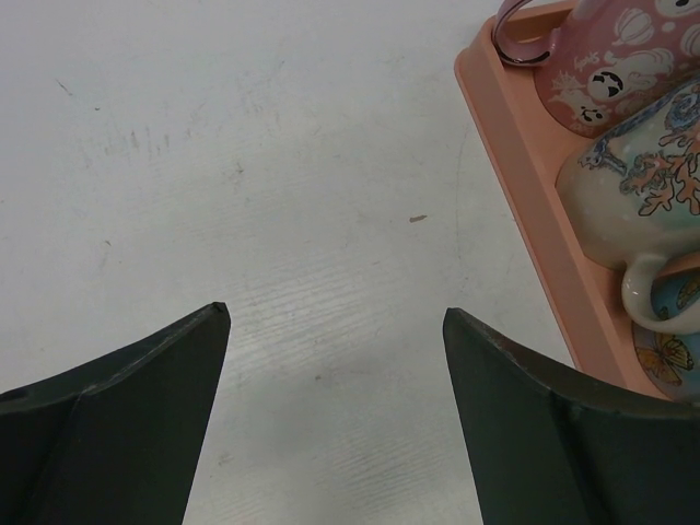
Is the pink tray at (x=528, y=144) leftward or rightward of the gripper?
right
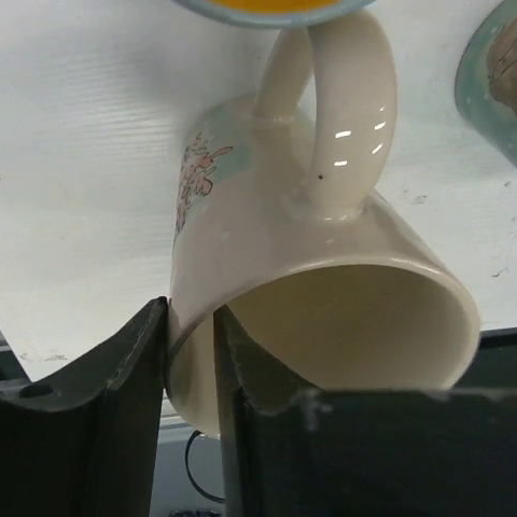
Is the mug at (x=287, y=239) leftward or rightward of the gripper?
right
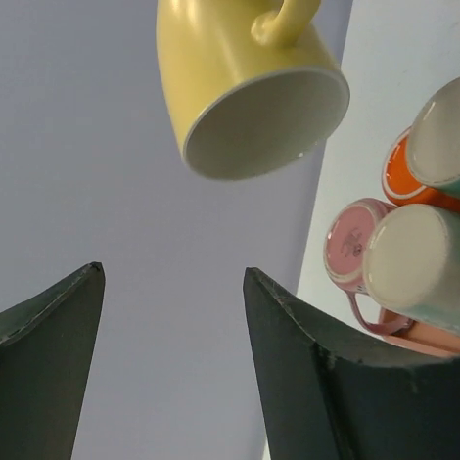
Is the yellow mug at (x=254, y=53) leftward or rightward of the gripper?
right
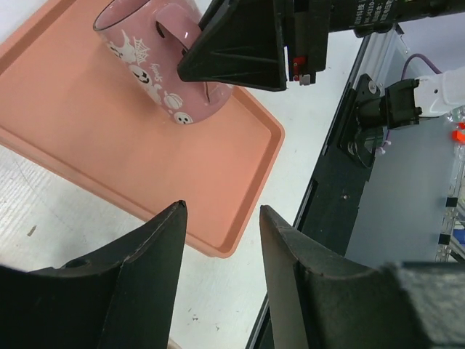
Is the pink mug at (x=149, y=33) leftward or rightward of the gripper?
left
